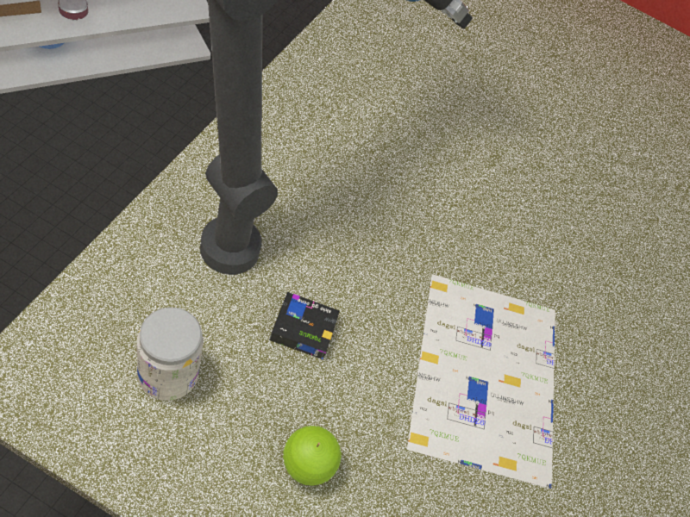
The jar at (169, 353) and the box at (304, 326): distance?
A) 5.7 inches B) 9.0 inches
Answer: B
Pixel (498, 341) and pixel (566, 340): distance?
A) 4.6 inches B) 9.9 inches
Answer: A
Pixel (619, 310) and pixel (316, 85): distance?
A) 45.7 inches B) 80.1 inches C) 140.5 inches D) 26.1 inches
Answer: D
